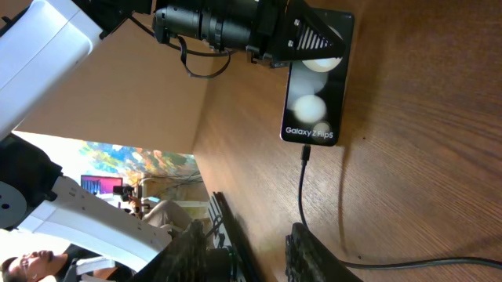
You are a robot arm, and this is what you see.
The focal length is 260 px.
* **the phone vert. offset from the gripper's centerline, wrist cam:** Up 1.6 cm.
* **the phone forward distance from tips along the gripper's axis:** 23.2 cm.
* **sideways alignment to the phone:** Right 8.0 cm.
